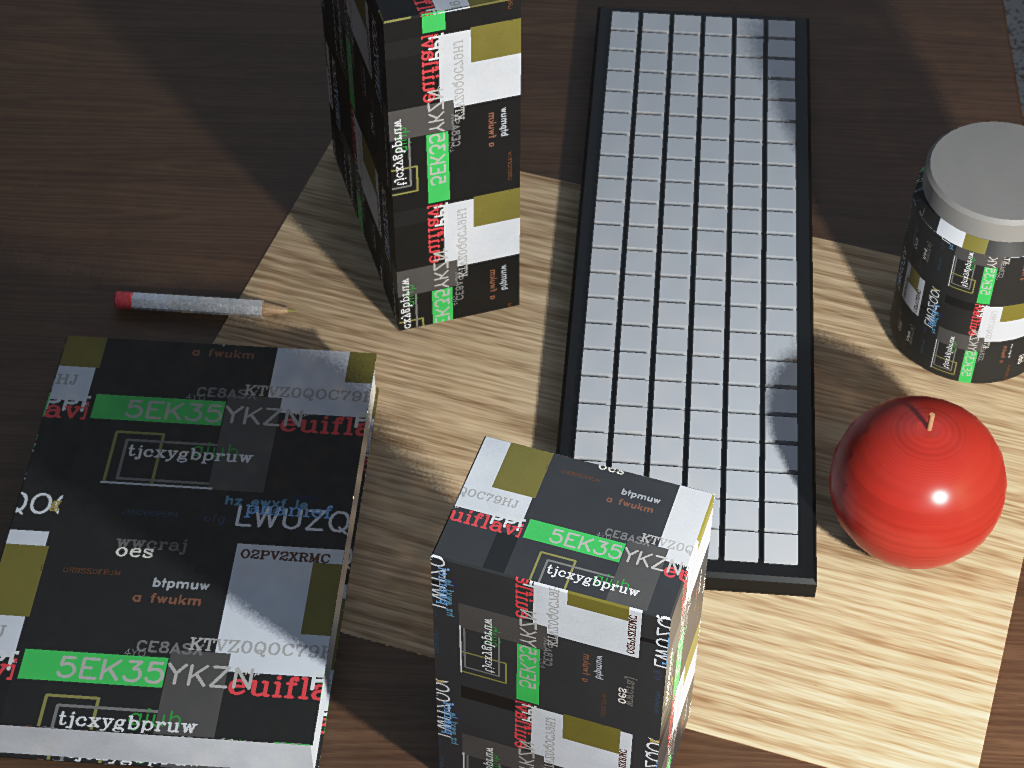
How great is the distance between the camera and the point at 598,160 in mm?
1219

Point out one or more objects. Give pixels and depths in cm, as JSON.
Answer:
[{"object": "pencil", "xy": [197, 304], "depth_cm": 114.9}]

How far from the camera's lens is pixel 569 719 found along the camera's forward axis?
0.895 m

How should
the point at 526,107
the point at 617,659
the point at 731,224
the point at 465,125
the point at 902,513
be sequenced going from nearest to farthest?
the point at 617,659
the point at 902,513
the point at 465,125
the point at 731,224
the point at 526,107

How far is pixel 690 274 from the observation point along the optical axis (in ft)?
3.796

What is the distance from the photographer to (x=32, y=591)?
995mm

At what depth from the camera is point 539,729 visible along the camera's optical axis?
90.8cm

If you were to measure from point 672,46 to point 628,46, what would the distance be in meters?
0.027

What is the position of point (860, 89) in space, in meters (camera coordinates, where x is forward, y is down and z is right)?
(1.284, -0.177, 0.210)

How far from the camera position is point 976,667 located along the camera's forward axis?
3.285 feet

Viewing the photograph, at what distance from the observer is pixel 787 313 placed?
1.133m

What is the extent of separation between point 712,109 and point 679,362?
20.3 centimetres

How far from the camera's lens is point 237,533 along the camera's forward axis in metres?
1.019

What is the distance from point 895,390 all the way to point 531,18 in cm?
36.5

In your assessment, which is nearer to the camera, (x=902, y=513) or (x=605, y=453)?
(x=902, y=513)

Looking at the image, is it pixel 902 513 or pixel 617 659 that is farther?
pixel 902 513

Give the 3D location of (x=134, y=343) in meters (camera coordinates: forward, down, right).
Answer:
(1.102, -0.021, -0.195)

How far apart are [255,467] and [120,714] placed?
151mm
